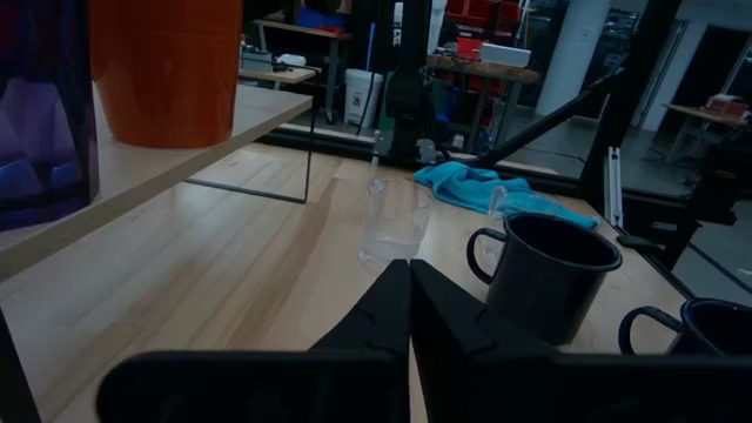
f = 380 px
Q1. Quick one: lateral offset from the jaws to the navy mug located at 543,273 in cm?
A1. Right by 12.6 cm.

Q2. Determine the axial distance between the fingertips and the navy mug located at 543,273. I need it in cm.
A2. ~18.3 cm.

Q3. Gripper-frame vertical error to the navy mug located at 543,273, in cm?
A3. Down by 9.7 cm.

